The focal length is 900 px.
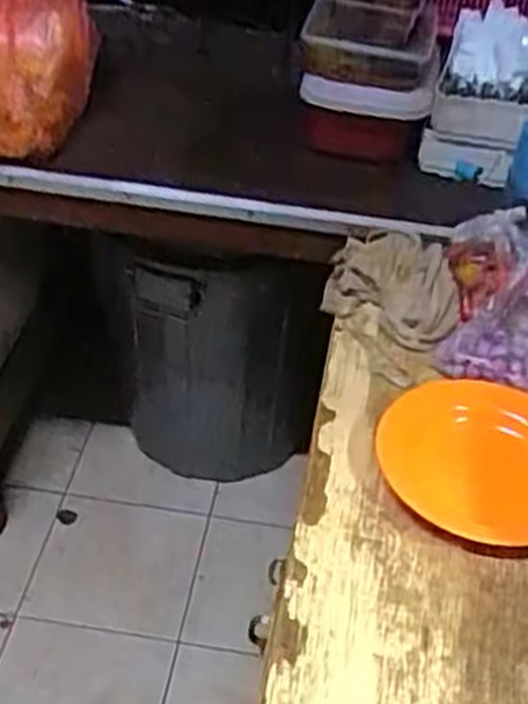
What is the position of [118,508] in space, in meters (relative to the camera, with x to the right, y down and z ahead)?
(-0.283, 0.304, 1.722)

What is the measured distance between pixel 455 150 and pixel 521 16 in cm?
19.4

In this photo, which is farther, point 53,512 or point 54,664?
point 53,512

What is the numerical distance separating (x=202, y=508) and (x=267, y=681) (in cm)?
103.1

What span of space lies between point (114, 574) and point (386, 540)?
935 millimetres

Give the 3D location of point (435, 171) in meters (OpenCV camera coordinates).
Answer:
(0.221, -0.228, 1.202)

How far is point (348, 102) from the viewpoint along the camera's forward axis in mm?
1184

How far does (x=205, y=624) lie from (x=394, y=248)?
2.657 feet

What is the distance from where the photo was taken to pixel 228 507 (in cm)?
171.6

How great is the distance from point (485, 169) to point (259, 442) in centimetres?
67.1

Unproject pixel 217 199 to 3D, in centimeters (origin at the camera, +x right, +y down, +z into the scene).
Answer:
(-5.6, -18.0, 112.1)

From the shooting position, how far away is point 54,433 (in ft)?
5.889

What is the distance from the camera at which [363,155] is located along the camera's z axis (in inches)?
48.71

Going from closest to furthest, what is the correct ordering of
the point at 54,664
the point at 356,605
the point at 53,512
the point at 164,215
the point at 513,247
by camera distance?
the point at 356,605 < the point at 513,247 < the point at 164,215 < the point at 54,664 < the point at 53,512

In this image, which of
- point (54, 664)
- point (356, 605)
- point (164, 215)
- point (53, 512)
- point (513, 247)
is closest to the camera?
point (356, 605)

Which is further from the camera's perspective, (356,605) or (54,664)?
(54,664)

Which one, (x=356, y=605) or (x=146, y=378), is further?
(x=146, y=378)

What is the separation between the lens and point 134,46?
4.595 feet

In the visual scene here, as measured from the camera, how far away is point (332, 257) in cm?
113.4

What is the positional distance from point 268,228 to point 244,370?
0.417m

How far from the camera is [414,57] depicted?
43.29 inches

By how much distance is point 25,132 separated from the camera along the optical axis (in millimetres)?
1115

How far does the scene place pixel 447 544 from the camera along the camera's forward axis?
31.72 inches
